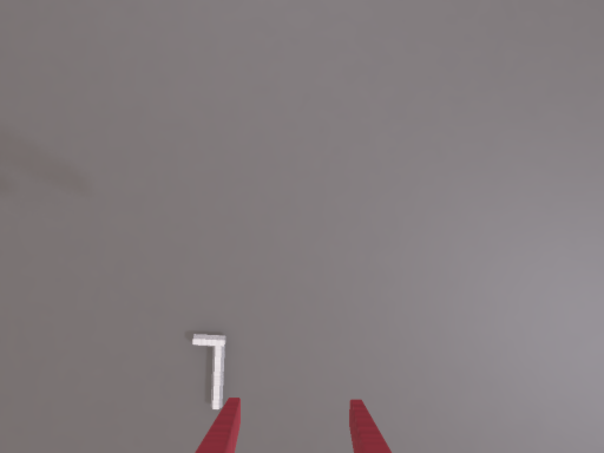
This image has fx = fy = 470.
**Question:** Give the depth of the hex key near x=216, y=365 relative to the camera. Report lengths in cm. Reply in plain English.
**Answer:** Along the camera's viewing axis, the hex key near x=216, y=365 is 24.5 centimeters out.

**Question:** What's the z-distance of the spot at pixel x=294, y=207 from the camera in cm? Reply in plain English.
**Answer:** In camera coordinates, the spot at pixel x=294, y=207 has a depth of 23.9 centimeters.

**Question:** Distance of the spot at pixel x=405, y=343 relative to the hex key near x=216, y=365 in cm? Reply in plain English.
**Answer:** A straight line from the hex key near x=216, y=365 to the spot at pixel x=405, y=343 would be 9.9 centimeters long.

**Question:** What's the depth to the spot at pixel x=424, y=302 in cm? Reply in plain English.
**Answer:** The estimated depth of the spot at pixel x=424, y=302 from the camera is 24.9 centimeters.

